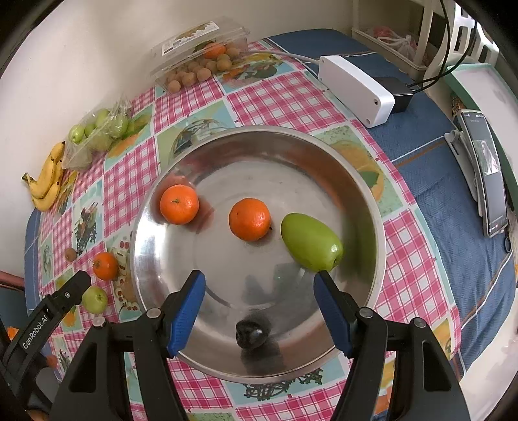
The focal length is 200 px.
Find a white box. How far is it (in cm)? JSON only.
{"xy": [356, 89], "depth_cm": 17.0}
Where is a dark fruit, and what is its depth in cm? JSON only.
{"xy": [249, 334], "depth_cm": 14.2}
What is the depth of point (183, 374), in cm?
15.7
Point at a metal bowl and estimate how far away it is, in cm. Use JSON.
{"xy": [275, 162], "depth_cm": 19.4}
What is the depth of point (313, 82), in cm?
22.4
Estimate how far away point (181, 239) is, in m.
0.20
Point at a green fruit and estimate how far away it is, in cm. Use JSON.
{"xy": [311, 243], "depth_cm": 14.1}
